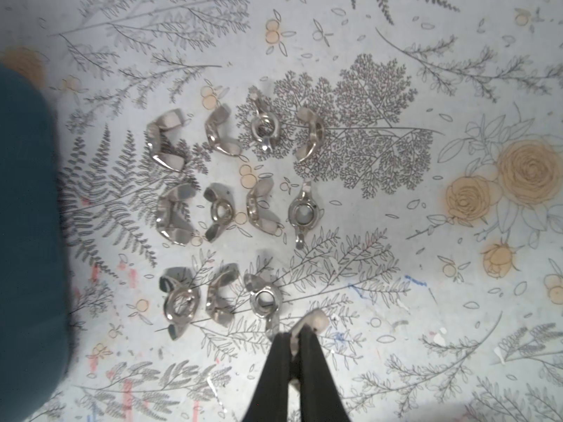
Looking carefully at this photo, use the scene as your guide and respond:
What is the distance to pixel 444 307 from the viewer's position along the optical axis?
5.54 inches

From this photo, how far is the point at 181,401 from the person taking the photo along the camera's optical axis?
0.160 meters

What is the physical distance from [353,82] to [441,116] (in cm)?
6.0

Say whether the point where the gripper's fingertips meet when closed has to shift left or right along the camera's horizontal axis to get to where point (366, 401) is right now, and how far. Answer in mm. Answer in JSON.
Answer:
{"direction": "right", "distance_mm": 47}

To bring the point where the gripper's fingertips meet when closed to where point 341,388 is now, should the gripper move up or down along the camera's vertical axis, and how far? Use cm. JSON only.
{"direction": "down", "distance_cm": 5.3}

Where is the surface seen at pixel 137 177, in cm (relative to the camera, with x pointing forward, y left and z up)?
(17.3, 10.0, 2.2)

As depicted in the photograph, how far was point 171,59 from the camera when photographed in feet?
0.571

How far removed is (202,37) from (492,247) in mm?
232

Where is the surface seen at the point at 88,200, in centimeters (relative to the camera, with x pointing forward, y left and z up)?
(17.7, 13.6, 0.7)

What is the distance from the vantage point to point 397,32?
0.503 feet

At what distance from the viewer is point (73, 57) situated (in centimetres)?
18.4

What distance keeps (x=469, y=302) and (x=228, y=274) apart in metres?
0.151

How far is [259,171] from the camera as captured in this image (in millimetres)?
161

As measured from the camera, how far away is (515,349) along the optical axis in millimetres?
134

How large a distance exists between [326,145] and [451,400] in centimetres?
16.6

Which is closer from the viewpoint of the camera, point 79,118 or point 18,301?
point 18,301

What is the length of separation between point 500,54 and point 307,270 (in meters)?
0.179

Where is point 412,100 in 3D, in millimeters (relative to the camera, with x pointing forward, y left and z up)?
(150, -86, 67)

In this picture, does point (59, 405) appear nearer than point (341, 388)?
No

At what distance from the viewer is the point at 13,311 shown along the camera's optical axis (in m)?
0.138

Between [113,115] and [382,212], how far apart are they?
19.9 cm

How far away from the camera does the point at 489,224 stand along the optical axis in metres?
0.140

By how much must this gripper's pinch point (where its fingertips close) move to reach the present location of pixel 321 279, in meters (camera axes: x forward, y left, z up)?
(0.057, -0.020, 0.010)

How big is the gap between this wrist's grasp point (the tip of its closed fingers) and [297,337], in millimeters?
6
